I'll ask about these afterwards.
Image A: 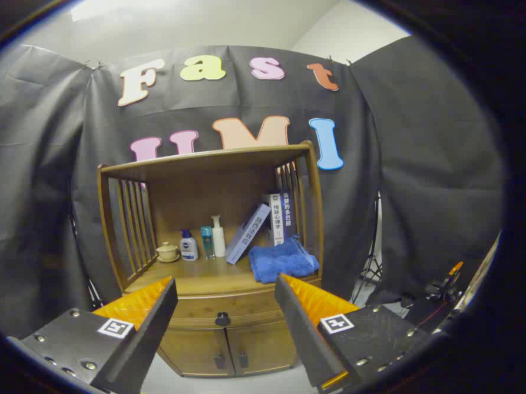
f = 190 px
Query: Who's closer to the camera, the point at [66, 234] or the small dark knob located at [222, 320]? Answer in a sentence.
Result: It looks like the small dark knob located at [222, 320] is nearer.
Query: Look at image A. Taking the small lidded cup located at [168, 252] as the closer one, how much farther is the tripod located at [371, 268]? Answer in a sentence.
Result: I'd say 0.591 m.
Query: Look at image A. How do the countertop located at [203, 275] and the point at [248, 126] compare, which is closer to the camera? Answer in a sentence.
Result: That would be the countertop located at [203, 275].
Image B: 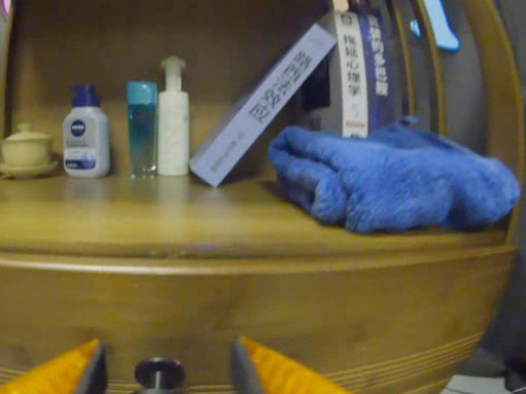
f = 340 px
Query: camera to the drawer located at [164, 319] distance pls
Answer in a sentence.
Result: It's about 0.153 m away.
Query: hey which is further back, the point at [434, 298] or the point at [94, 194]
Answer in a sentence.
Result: That would be the point at [94, 194].
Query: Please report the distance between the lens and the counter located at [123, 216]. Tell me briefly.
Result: 0.210 m or so.
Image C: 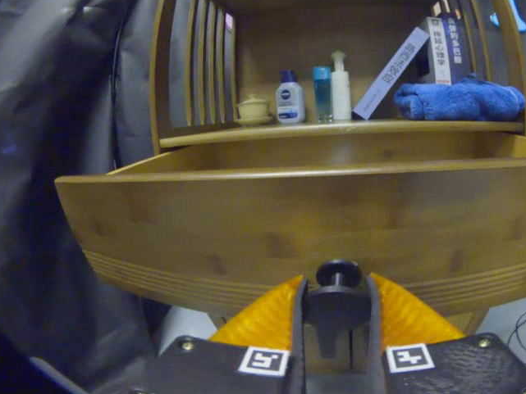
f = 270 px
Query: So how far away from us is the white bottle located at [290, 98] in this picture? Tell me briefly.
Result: Depth: 0.559 m.
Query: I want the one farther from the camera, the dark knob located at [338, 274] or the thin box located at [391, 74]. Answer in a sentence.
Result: The thin box is the farther one.
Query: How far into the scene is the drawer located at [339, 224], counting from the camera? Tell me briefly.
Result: Maybe 0.143 m.
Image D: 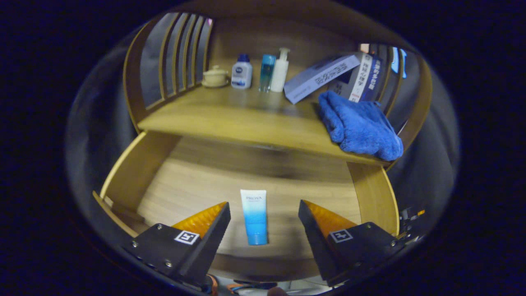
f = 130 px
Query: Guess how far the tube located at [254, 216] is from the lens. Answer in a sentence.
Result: The depth is 0.201 m.
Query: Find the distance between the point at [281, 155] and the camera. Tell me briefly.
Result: 0.349 m or so.
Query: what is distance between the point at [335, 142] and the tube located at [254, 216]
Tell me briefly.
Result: Best guess: 0.203 m.
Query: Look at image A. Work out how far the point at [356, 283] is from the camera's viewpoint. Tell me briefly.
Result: 1.138 m from the camera.
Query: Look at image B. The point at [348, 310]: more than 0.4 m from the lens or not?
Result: No.
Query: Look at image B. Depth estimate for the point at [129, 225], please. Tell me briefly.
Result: 0.187 m.
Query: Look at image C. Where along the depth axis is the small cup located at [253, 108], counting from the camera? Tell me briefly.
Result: Estimated at 0.580 m.
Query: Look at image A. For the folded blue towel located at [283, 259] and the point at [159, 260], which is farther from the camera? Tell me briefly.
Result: the point at [159, 260]
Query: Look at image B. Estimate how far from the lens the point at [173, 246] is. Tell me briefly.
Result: Close to 0.163 m.
